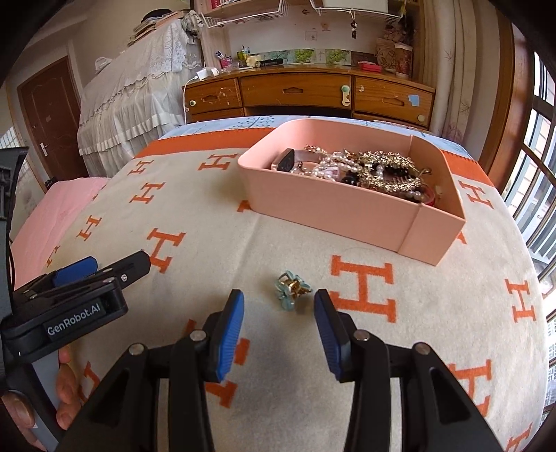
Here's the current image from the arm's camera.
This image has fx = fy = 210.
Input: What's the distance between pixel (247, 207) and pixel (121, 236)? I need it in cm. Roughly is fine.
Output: 15 cm
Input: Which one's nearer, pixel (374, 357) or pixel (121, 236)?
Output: pixel (374, 357)
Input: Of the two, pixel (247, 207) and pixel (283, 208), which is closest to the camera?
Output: pixel (283, 208)
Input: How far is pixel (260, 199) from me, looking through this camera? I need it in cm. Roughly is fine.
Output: 17 cm
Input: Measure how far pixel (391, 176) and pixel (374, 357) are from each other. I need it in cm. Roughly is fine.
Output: 18 cm
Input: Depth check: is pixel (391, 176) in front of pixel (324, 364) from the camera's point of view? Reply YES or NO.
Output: NO
